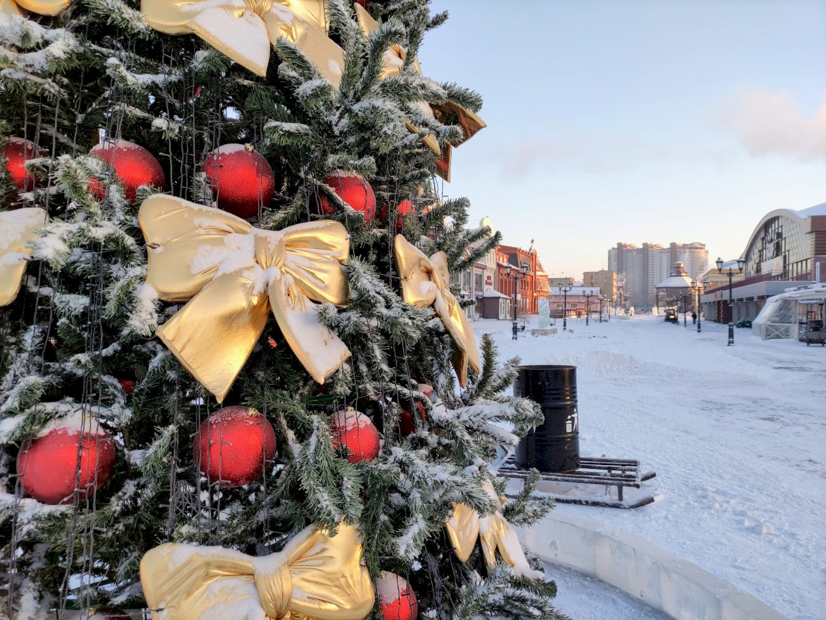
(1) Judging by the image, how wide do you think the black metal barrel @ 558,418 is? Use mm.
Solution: Roughly 473 millimetres.
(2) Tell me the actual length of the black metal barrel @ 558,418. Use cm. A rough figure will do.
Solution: 75 centimetres or so.
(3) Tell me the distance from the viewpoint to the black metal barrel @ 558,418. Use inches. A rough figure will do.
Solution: Its depth is about 161 inches.
